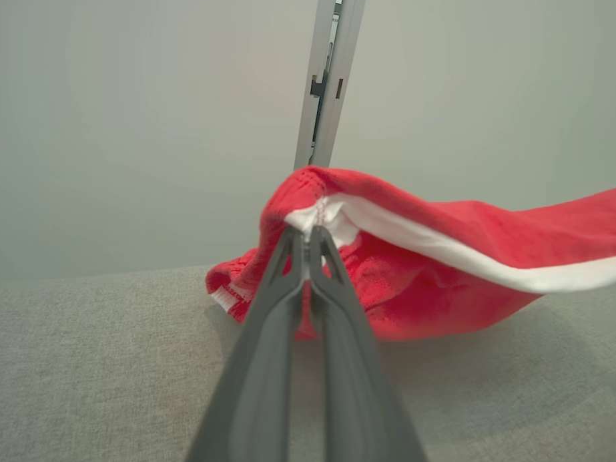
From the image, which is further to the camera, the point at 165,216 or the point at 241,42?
the point at 165,216

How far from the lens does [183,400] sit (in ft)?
0.651

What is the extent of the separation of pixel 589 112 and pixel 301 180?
3.387 feet

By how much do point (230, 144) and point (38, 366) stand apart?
1.496ft

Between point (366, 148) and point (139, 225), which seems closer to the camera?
point (139, 225)

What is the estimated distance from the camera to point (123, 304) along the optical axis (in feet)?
0.847

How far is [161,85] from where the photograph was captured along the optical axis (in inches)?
19.37

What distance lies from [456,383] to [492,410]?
0.028 metres

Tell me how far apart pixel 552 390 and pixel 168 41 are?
24.00 inches

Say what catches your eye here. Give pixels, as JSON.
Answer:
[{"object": "garment", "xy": [469, 256]}]

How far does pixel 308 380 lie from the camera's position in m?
0.226

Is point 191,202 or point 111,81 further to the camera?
point 191,202

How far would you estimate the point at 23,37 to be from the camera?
401mm

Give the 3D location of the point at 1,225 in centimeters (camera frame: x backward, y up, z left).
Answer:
(-51.9, 0.8, 52.8)

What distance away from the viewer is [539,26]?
2.096 ft

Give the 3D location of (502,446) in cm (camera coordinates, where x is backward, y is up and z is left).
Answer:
(-21.1, -13.9, -12.5)

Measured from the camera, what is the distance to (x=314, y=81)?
1.876ft

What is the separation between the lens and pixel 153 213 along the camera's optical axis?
1.971 feet
